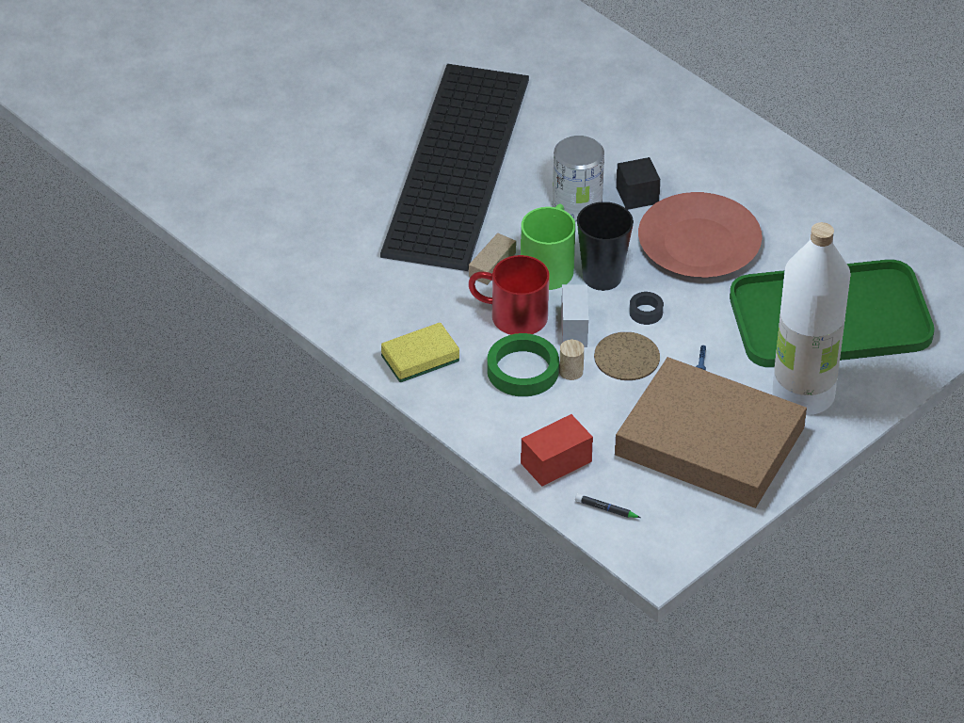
The z-distance from the camera to the block @ 574,313 is 434 centimetres.
The distance from the camera to the coaster @ 627,356 is 435 centimetres.
From the bottle @ 811,323 to the coaster @ 627,356 it is 31 centimetres.
The z-distance from the camera to the bottle @ 811,323 is 415 centimetres.
Judging by eye, the point at 198,504 is 509 centimetres from the camera.
Of the two, the point at 396,425 and the point at 438,243, the farther is the point at 396,425.
Straight-line distance, the point at 488,107 to the block @ 574,313: 50 centimetres.
The camera is separated from the point at 488,107 by 470 centimetres.
